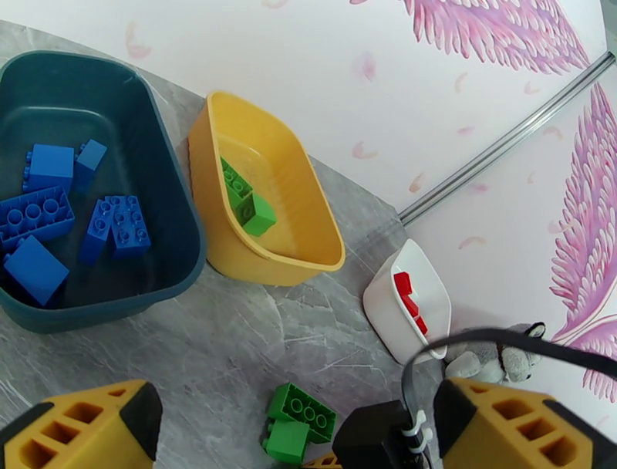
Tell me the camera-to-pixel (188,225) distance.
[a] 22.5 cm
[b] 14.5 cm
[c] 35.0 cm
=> [a]
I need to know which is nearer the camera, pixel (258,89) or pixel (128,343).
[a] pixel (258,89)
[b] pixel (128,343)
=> [b]
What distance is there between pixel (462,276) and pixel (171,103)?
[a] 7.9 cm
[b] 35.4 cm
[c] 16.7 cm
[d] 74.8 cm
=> [d]
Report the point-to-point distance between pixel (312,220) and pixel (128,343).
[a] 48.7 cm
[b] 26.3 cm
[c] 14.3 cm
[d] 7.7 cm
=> [b]
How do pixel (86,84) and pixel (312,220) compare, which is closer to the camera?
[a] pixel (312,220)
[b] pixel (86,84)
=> [b]
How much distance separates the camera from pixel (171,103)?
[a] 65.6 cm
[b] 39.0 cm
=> [b]
